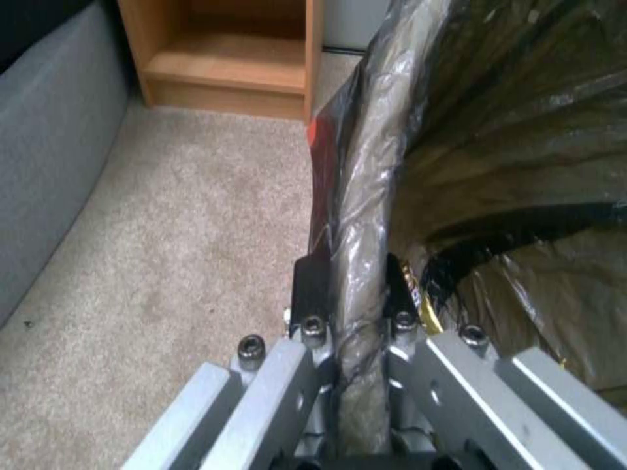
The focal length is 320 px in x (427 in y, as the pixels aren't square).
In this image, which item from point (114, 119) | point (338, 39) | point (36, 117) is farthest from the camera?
point (338, 39)

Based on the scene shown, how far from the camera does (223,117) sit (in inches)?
28.90

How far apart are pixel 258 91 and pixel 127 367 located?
50.5 cm

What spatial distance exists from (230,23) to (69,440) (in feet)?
2.569

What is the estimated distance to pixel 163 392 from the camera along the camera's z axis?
0.400 m

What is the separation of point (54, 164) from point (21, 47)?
127mm

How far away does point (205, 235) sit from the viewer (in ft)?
1.779

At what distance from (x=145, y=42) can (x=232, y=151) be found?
0.886 ft

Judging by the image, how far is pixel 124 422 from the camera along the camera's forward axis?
0.379 m

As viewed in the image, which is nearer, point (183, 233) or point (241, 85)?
point (183, 233)

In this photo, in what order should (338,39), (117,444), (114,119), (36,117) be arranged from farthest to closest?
(338,39) > (114,119) > (36,117) > (117,444)

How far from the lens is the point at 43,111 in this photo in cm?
46.3

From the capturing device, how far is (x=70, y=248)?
1.660 ft

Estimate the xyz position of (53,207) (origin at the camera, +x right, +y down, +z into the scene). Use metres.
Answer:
(-0.400, -0.036, 0.491)

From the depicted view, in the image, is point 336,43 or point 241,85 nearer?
point 241,85

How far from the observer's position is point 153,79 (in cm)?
70.9

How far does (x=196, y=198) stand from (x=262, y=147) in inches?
6.63

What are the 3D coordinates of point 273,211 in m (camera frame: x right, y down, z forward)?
(-0.072, -0.036, 0.584)

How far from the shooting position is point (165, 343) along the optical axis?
43.4 centimetres

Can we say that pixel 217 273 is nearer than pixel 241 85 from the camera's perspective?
Yes

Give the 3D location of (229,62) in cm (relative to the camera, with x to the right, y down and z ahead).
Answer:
(-19.6, -30.6, 75.0)

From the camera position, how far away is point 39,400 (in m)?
0.385

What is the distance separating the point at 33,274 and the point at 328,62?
76.4cm
